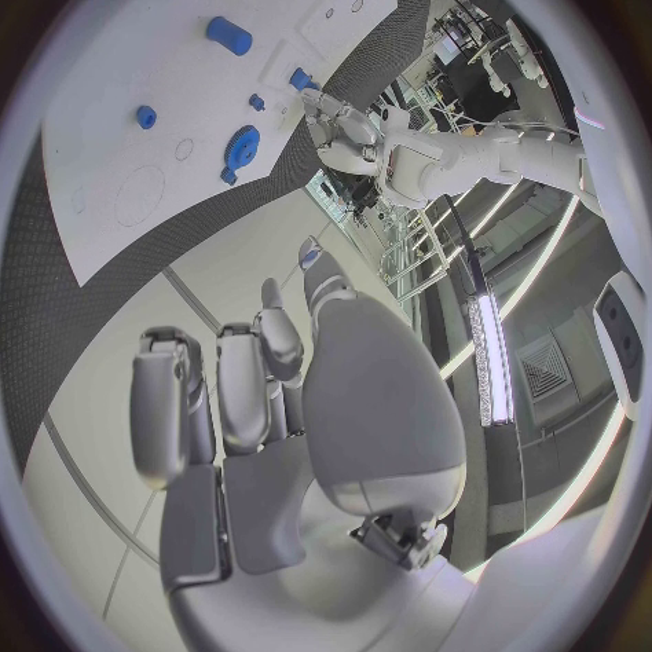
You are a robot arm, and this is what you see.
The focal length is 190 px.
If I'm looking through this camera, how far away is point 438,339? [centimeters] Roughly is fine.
Point 438,339 sits about 229 centimeters away.
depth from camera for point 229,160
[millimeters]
Approximately 199 millimeters.
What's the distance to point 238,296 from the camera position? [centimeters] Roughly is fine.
I'd estimate 103 centimeters.
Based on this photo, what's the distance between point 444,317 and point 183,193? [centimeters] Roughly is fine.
approx 293 centimeters
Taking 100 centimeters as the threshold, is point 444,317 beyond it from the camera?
yep
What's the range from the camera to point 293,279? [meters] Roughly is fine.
It's about 1.12 meters away.
